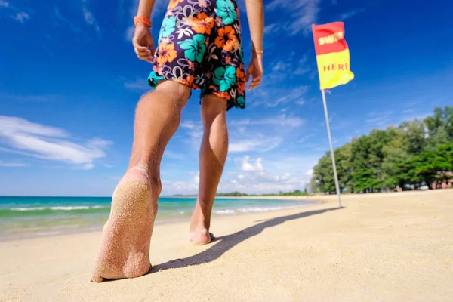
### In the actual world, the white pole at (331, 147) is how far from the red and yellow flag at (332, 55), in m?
1.41 metres

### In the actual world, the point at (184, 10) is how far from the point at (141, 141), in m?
0.67 metres

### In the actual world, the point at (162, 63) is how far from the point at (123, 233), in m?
0.71 metres

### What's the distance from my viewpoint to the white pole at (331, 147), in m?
3.54 metres

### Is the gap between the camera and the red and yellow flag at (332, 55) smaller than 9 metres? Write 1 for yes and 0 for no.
1

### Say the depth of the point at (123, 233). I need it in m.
0.96 metres

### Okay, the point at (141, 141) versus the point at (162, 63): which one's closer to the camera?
the point at (141, 141)

